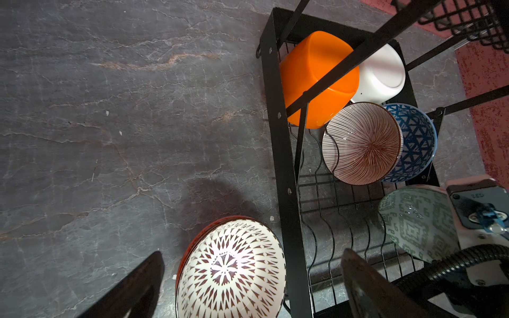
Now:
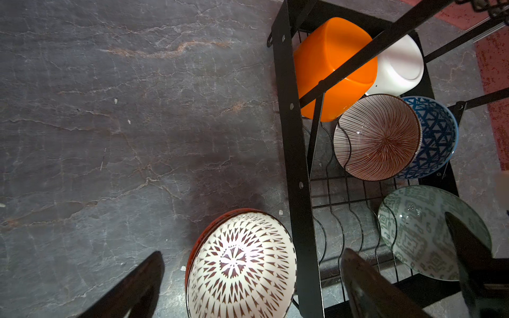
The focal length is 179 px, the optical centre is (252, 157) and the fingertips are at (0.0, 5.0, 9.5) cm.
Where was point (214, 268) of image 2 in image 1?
[205, 276]
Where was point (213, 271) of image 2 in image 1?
[204, 278]
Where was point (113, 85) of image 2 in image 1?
[104, 98]
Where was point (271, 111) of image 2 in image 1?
[261, 119]
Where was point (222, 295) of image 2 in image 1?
[213, 303]
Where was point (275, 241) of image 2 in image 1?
[265, 247]
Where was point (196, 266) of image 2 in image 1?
[186, 274]
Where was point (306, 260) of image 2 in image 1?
[296, 265]
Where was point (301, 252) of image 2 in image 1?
[291, 257]
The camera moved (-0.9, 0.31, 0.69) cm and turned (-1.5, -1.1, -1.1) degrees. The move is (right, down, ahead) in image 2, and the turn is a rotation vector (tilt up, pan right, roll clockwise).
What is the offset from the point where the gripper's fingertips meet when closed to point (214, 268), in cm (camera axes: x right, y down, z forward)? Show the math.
Same point in image 1: (205, 276)
Lens distortion: small
With the camera's turn undone = (205, 276) rotated by (1.5, 1.1, 1.1) degrees = (207, 268)
Disparity in x = 207 - 214 = -7 px, too small to triangulate
Depth by eye: about 19.7 cm
Right of the camera: about -4.1 cm
Down from the camera: about 11.4 cm
Offset = (right, down, depth) - fingertips = (-4.1, 11.4, 19.7) - (0.0, 5.0, 9.5) = (-4.1, 6.4, 10.2) cm
Would closing now pinch that exact spot? no
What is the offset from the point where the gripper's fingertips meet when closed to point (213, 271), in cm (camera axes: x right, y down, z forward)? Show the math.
Same point in image 1: (204, 278)
Lens distortion: small
With the camera's turn undone = (204, 278) rotated by (1.5, 1.1, 1.1) degrees = (206, 270)
Disparity in x = 206 - 213 = -7 px, too small to triangulate
Depth by eye: about 19.6 cm
Right of the camera: about -4.3 cm
Down from the camera: about 11.6 cm
Offset = (right, down, depth) - fingertips = (-4.3, 11.6, 19.6) - (0.0, 5.0, 9.5) = (-4.3, 6.6, 10.1) cm
Would closing now pinch that exact spot? no
